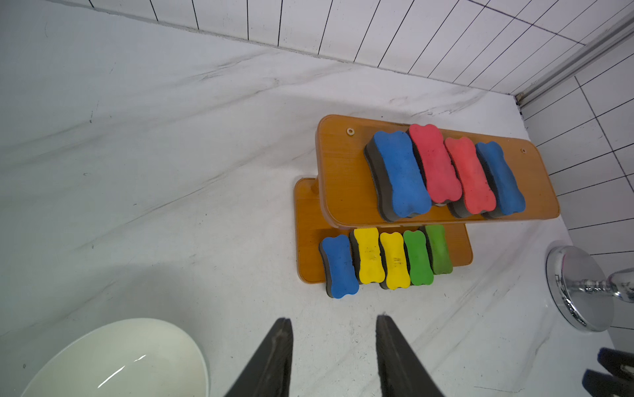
Q1. fingers -> the white bowl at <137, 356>: lateral, vertical, depth?
A1. Go 0.186 m left, 0.137 m down and 0.067 m forward.

Q2. Looking at the image, is the blue eraser at <509, 197> situated on the gripper's left or right?
A2. Right, no doubt.

Q3. Fingertips to the red eraser at <443, 185>: how far?
A3. That's about 0.150 m.

Q4. Moving forward 0.3 m along where it's aimed, does the hand stay short of the blue eraser at <509, 197>? Yes or no?
A4. No.

